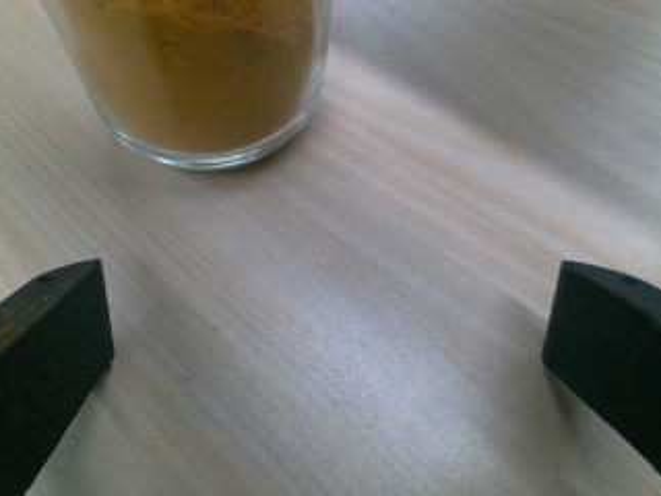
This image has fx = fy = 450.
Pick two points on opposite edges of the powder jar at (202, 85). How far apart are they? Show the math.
Actual size ≈ 6.8 cm
Endpoints: (85, 85), (321, 85)
Size in pixels = 321 − 85 = 236 px
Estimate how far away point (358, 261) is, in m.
0.130
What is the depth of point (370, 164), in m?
0.143
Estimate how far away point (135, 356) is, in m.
0.118
